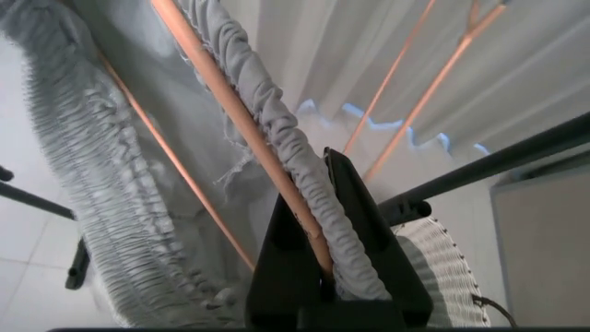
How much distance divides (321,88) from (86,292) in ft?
3.526

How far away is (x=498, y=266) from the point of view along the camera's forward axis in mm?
1288

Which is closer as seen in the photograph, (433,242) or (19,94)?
(433,242)

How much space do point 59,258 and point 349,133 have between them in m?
1.159

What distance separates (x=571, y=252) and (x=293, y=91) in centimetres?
117.6

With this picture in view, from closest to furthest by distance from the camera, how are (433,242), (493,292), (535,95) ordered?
(433,242) < (535,95) < (493,292)

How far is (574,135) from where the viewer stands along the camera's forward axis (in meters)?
0.227

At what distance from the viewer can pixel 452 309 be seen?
0.819m

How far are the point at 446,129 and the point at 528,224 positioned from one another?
506 mm

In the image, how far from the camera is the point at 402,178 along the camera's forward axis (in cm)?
132.1

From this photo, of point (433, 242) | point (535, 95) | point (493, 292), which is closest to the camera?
point (433, 242)

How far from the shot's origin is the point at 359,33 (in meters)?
0.912

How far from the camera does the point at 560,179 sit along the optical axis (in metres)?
1.142

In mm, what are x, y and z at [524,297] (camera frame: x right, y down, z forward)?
(918, 530, 1179)

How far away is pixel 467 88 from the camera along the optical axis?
1045 millimetres

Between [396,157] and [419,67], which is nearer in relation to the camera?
[419,67]

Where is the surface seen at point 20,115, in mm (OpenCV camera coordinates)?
(-973, -174, 1046)

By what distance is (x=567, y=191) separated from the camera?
111.2 centimetres

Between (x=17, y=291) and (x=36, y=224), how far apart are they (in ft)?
0.664

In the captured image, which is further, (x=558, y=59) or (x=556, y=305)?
(x=556, y=305)

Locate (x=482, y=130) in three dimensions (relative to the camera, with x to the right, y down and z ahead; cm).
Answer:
(78.7, -14.4, 124.1)

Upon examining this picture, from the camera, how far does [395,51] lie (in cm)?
95.7

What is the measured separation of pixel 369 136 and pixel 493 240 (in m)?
0.724
